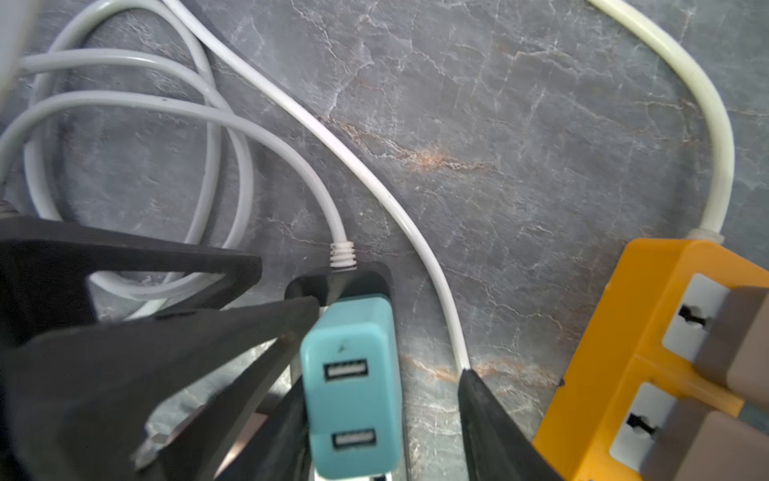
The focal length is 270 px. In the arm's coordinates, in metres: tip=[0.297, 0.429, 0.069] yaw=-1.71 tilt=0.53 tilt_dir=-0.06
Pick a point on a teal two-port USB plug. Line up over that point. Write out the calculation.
Teal two-port USB plug: at (353, 387)
Spot straight below the gripper: (384, 386)
Error right in the picture ≈ -0.008 m
Error up in the picture ≈ 0.008 m
Picture right, in the arm's axes = (cos(yaw), sin(yaw)) = (cos(-1.71), sin(-1.71)) = (-0.139, -0.990)
Picture up, in the arm's axes = (-sin(yaw), cos(yaw)) = (0.990, -0.139)
Move = error right × picture right + error up × picture up = -0.008 × (-0.139, -0.990) + 0.008 × (0.990, -0.139) = (0.009, 0.007) m
Goal = tip + move = (0.297, 0.429) + (0.009, 0.007) = (0.306, 0.436) m
Length of the move = √(0.009² + 0.007²) = 0.011 m
Lined up to begin with (within 0.02 m)? 0.011 < 0.02, so yes
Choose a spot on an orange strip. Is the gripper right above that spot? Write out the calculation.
Orange strip: at (645, 354)
Spot straight below the gripper: (384, 386)
Error right in the picture ≈ 0.112 m
Error up in the picture ≈ 0.002 m
Picture right, in the arm's axes = (cos(yaw), sin(yaw)) = (cos(-1.71), sin(-1.71)) = (-0.139, -0.990)
Picture up, in the arm's axes = (-sin(yaw), cos(yaw)) = (0.990, -0.139)
Move = error right × picture right + error up × picture up = 0.112 × (-0.139, -0.990) + 0.002 × (0.990, -0.139) = (-0.014, -0.111) m
Goal = tip + move = (0.297, 0.429) + (-0.014, -0.111) = (0.283, 0.318) m
Length of the move = √((-0.014)² + (-0.111)²) = 0.112 m
Lined up (within 0.02 m)? 0.112 ≥ 0.02, so no
